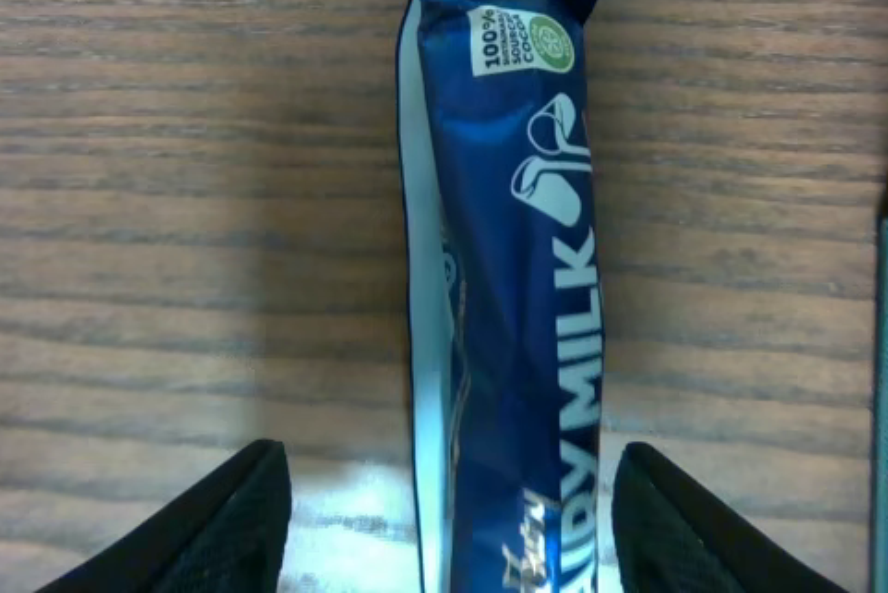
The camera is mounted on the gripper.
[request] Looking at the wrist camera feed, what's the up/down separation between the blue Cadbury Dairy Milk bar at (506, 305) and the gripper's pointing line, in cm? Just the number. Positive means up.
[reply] 2.4
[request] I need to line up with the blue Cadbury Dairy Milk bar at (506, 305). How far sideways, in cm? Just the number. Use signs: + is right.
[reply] 1.0
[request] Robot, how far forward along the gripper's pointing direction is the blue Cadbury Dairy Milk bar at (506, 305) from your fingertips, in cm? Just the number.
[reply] 1.2
